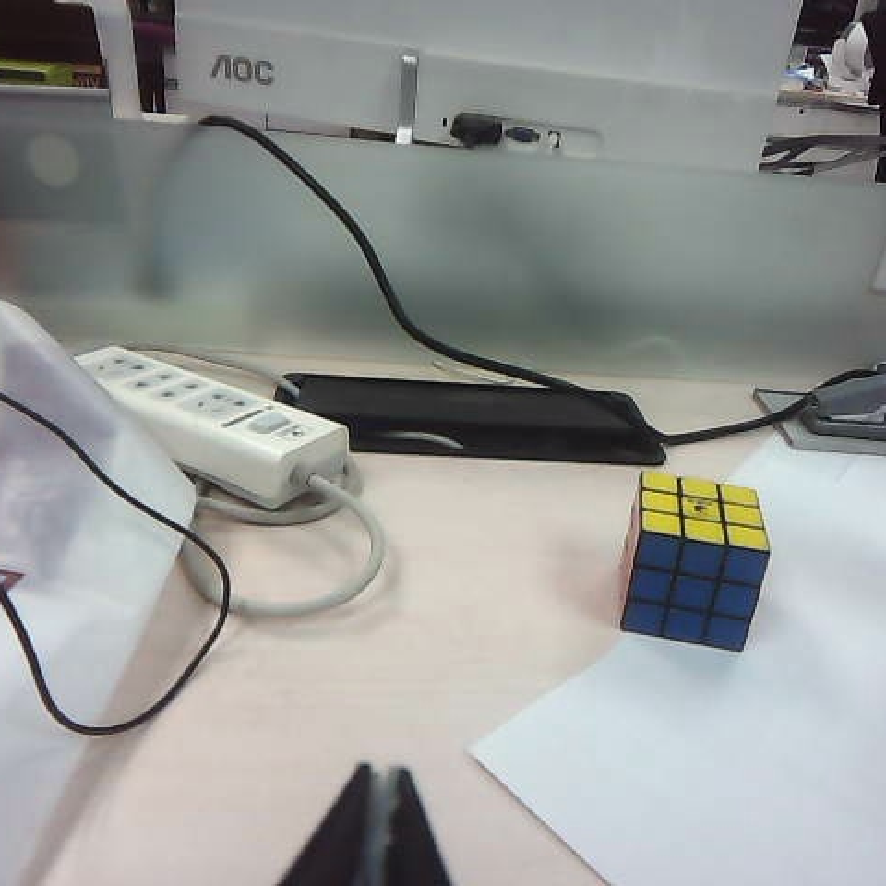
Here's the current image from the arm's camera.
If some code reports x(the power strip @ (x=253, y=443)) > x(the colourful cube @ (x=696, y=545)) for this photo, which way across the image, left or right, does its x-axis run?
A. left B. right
A
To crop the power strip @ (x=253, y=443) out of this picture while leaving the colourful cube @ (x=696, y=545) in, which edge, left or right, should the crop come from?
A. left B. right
A
